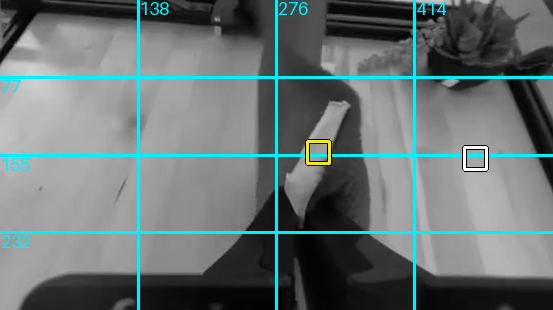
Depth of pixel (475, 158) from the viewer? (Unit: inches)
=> 17.2
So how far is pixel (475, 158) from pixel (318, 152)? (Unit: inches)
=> 16.5
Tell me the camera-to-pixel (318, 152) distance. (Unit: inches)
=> 3.5
